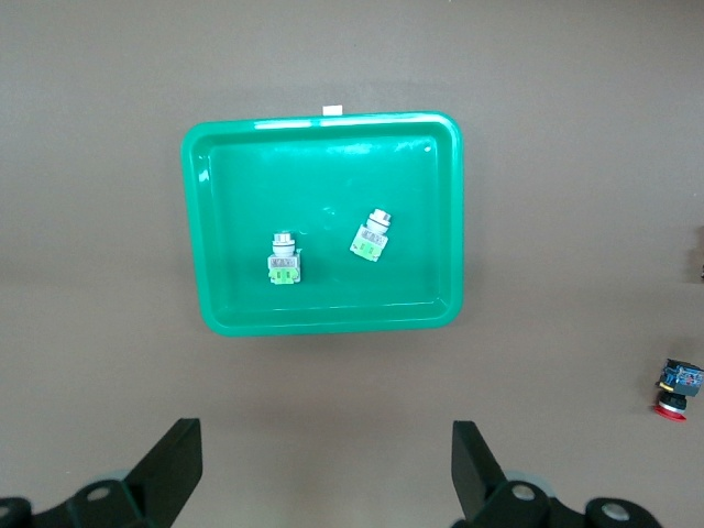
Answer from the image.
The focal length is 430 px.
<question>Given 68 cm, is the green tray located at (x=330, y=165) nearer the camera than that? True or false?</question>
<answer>True</answer>
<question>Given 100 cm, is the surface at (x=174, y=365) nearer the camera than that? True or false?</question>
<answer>True</answer>
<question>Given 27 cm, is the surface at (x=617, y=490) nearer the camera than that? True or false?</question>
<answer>False</answer>
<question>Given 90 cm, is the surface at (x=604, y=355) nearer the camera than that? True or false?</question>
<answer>True</answer>
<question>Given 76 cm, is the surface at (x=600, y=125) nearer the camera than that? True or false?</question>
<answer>True</answer>
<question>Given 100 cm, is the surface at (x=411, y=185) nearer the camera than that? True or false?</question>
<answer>True</answer>
